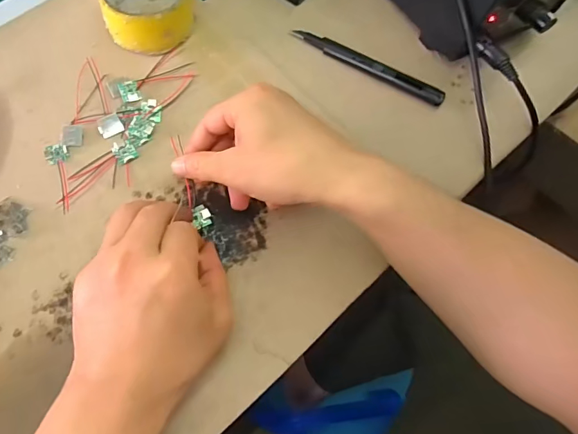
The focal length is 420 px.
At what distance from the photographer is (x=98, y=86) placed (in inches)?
13.68

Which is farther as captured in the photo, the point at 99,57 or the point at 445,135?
the point at 445,135

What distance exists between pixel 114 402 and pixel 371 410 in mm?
799

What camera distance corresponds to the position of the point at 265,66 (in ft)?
1.30

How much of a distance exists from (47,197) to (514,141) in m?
0.41

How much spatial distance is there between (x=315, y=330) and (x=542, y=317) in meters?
0.14

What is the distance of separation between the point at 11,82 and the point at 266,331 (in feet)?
1.04

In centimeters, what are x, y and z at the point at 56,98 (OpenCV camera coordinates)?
(-21.1, -10.8, 34.5)

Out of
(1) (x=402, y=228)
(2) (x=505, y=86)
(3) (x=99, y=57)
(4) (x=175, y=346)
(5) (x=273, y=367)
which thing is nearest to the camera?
(4) (x=175, y=346)

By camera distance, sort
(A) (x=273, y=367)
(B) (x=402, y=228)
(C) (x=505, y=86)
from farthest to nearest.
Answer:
(C) (x=505, y=86) > (A) (x=273, y=367) > (B) (x=402, y=228)

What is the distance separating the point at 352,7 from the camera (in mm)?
432

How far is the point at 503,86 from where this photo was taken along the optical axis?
40.7cm

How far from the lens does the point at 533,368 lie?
0.33 metres

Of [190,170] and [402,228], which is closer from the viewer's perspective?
[402,228]

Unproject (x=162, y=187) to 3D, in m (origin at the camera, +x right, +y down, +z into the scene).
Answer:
(-0.107, -0.025, 0.343)

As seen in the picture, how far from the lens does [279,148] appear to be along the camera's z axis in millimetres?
275

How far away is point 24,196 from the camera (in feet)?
1.03

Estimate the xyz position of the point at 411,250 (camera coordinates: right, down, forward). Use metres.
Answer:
(0.075, 0.020, 0.298)

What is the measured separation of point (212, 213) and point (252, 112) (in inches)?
3.86

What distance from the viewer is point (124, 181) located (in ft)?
1.10

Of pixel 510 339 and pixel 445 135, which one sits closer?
pixel 510 339

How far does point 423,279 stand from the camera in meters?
0.32

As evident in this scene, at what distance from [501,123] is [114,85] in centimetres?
34.7
